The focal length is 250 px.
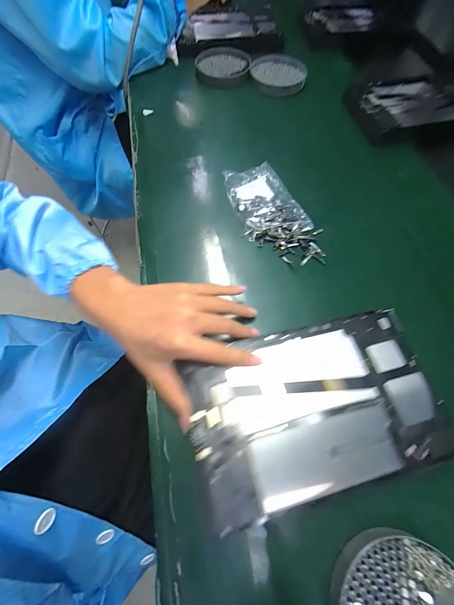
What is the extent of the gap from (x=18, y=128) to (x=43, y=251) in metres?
0.609

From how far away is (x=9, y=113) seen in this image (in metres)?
0.603

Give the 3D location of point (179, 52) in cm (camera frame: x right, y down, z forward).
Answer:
(-10.8, -57.3, 57.4)

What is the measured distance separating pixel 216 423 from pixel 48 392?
214mm

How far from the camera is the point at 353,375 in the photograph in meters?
0.255

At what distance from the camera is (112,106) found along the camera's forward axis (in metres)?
0.690

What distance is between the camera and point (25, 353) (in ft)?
1.020

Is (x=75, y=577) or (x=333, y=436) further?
(x=75, y=577)

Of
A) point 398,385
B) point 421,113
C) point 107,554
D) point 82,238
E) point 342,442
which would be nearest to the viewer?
point 342,442

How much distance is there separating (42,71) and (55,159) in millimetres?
169

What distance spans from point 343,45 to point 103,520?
42.03 inches

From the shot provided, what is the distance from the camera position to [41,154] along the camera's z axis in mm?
638

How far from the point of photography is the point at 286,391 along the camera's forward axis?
0.810 ft

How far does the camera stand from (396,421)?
23.6 cm

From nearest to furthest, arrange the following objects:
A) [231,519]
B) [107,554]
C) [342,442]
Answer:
[231,519] → [342,442] → [107,554]

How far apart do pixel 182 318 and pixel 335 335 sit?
16.8cm

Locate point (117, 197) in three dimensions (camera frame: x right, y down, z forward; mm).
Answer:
(-337, -324, 769)

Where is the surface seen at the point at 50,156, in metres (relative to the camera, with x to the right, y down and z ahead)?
(-0.441, -0.367, 0.627)

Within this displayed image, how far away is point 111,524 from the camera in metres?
0.306

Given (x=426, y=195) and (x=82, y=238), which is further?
(x=426, y=195)

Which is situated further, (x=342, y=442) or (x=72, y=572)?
(x=72, y=572)

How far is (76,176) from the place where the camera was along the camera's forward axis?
2.187ft

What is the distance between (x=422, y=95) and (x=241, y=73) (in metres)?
0.368
